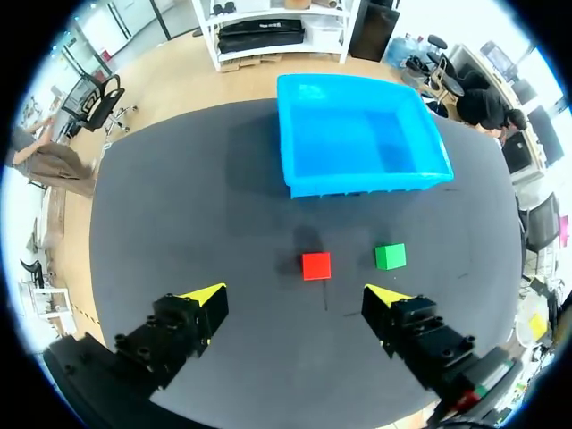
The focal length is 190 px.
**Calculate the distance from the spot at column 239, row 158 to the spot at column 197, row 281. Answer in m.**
~0.181 metres

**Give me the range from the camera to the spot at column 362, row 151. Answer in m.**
~0.255 metres

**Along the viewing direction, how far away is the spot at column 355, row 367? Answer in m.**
~0.202 metres

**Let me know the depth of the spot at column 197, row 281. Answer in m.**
~0.218 metres

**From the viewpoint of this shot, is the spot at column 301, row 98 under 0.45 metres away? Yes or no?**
Yes

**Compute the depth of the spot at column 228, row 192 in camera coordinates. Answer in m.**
~0.242 metres

